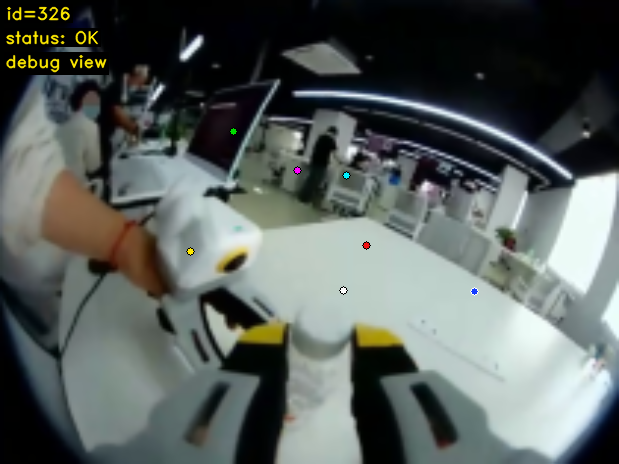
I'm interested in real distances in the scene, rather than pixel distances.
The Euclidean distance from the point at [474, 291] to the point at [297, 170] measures 384 centimeters.
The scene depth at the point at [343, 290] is 44 centimeters.
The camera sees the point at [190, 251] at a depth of 12 centimeters.
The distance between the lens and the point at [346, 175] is 276 centimeters.
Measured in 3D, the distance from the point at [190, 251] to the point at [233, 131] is 37 centimeters.
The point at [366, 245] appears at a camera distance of 71 centimeters.
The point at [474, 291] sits 57 centimeters from the camera.
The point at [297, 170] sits 403 centimeters from the camera.
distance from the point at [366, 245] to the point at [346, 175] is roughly 223 centimeters
